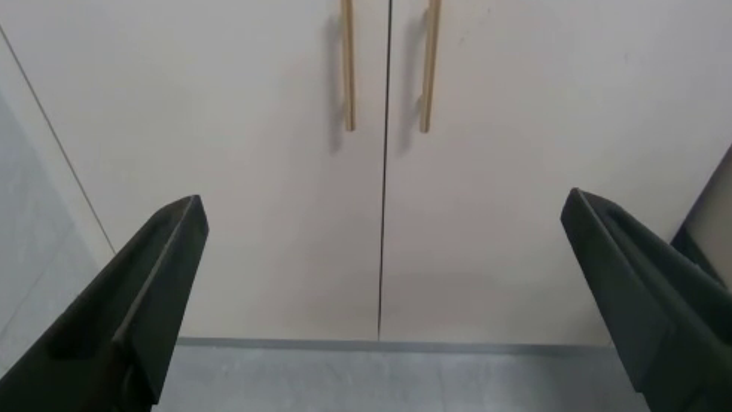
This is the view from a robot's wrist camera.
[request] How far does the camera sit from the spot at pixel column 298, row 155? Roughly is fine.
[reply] 57 centimeters
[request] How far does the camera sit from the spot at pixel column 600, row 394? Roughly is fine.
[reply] 88 centimeters
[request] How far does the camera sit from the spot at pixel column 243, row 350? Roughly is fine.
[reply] 93 centimeters
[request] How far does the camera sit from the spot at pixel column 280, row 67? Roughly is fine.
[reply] 49 centimeters
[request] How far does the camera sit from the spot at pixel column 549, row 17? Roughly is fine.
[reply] 46 centimeters
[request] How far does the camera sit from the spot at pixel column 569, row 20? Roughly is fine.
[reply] 46 centimeters
